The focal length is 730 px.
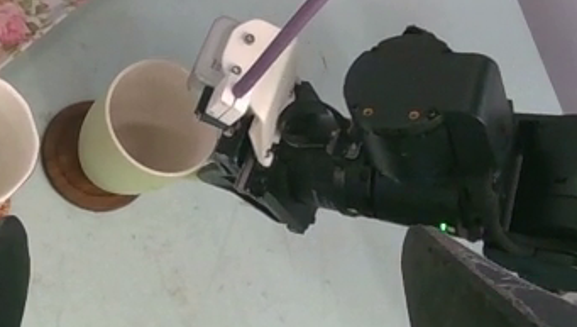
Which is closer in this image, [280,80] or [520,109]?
[280,80]

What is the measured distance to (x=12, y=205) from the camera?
52.2cm

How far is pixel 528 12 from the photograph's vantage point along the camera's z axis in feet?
3.11

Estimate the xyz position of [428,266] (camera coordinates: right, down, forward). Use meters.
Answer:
(0.025, 0.019, 0.135)

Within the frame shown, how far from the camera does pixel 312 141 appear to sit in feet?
1.41

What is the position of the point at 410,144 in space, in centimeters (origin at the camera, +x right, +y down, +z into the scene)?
(5.6, -0.9, 35.0)

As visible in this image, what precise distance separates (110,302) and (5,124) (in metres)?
0.17

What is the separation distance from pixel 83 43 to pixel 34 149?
0.623 feet

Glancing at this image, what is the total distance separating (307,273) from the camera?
0.64 m

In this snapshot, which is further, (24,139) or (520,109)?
(520,109)

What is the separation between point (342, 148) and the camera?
42.0 cm

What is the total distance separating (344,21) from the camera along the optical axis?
746mm

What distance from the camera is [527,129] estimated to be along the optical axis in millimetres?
392

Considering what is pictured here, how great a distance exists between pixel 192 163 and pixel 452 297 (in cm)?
38.2

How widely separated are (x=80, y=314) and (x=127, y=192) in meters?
0.10

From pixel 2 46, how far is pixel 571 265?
424 mm

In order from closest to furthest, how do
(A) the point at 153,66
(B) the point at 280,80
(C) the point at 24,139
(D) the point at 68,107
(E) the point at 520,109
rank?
(B) the point at 280,80 < (C) the point at 24,139 < (A) the point at 153,66 < (D) the point at 68,107 < (E) the point at 520,109

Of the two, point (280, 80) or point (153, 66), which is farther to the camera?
point (153, 66)

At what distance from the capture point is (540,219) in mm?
373

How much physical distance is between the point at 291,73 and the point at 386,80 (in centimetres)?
7.9

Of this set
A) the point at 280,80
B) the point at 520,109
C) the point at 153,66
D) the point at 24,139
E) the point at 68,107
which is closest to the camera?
the point at 280,80

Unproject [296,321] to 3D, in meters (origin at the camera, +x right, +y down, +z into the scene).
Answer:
(0.005, 0.134, 0.625)

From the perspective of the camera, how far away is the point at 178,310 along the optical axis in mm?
570
